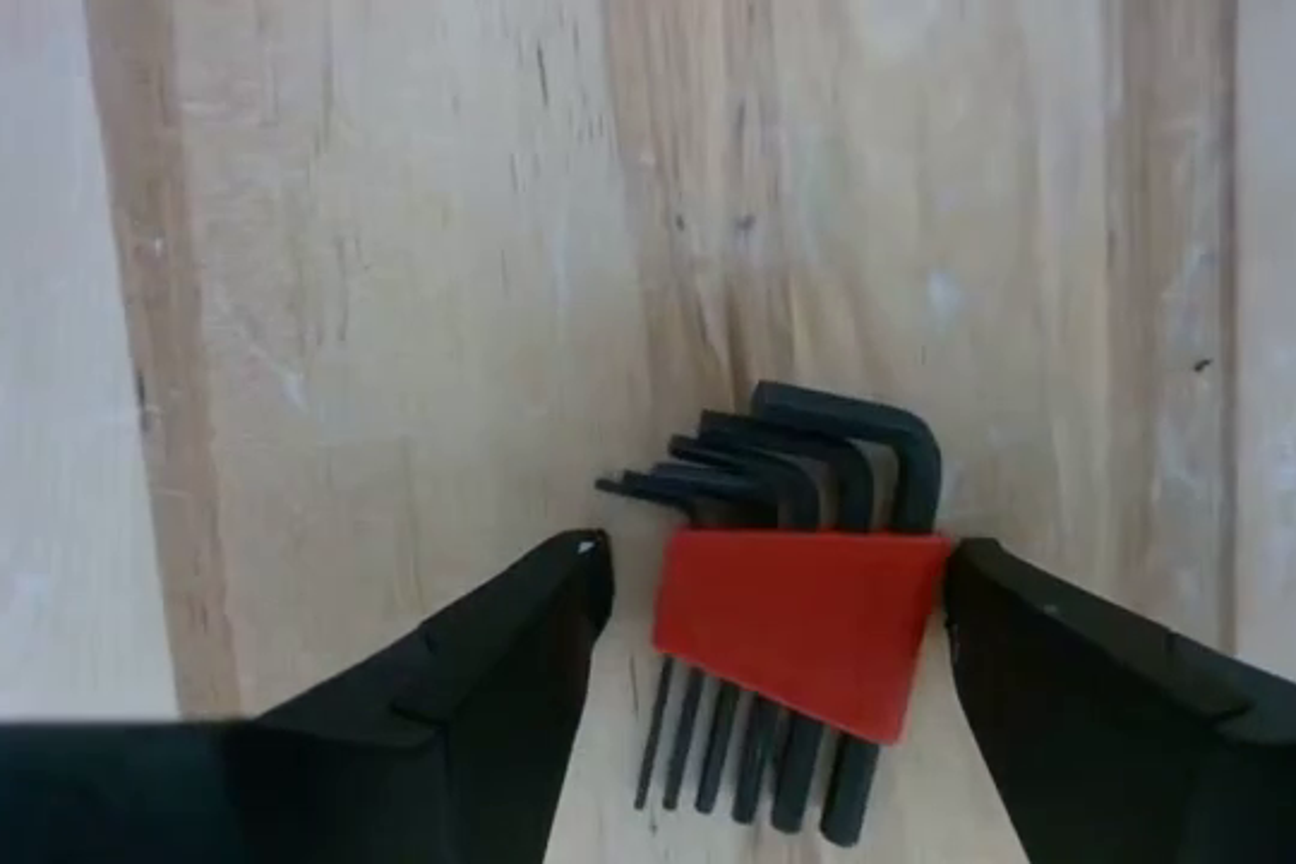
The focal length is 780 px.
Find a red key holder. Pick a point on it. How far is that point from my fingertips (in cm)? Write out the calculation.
Where the fingertips would meet: at (779, 575), depth ~ 11.0 cm
Red key holder: at (793, 610), depth ~ 9.6 cm
Forward = object depth - fingertip depth = 9.6 - 11.0 = -1.4 cm
Right of the fingertips ~ 0.1 cm
Down from the fingertips ~ 0.2 cm
Straight-line distance = sqrt(forward**2 + right**2 + down**2) = sqrt((-1.4)**2 + 0.1**2 + 0.2**2) = 1.4 cm
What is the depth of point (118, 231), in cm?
9.6
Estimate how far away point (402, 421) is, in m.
0.10
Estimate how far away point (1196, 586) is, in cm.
10.6
